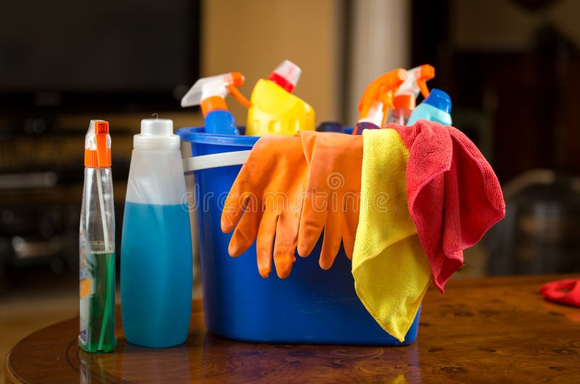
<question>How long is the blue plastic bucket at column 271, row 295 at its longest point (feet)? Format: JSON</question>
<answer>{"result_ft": 1.1}</answer>
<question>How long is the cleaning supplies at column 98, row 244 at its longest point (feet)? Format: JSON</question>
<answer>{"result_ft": 0.9}</answer>
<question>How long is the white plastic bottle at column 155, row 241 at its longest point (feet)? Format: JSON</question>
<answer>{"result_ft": 0.9}</answer>
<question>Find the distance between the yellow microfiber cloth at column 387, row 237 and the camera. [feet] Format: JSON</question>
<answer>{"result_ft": 4.3}</answer>
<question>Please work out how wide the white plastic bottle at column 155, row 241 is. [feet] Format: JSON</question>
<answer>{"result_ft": 0.3}</answer>
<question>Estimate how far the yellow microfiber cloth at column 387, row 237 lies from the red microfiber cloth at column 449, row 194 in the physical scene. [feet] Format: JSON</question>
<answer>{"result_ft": 0.3}</answer>
